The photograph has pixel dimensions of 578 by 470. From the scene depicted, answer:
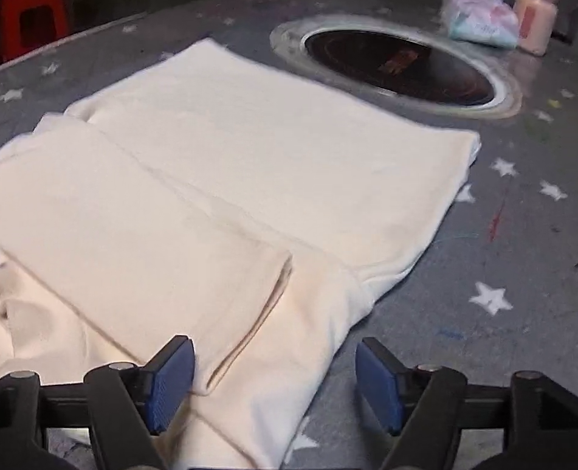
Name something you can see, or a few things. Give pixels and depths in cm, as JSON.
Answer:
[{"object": "red stool", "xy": [31, 11], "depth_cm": 158.4}]

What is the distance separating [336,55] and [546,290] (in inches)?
14.19

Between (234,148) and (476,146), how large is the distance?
18.3 cm

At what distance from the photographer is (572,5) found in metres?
3.34

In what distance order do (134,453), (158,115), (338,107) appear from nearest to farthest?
(134,453), (158,115), (338,107)

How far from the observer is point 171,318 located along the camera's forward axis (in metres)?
0.18

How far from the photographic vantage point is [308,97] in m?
0.37

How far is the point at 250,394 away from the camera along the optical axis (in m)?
0.16

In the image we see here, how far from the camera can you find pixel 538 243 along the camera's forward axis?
0.27 m

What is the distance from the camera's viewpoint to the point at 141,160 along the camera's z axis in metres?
0.28

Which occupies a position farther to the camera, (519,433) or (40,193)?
(40,193)

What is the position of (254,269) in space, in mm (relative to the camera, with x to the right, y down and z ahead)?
(-16, 15, 202)

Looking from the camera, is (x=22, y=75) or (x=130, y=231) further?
(x=22, y=75)

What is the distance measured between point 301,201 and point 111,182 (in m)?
0.11

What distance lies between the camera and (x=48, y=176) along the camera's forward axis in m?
0.23

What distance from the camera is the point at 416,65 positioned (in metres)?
0.51

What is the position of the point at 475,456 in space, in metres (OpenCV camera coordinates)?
(0.078, 0.091, 0.160)

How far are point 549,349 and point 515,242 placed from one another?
0.276 ft
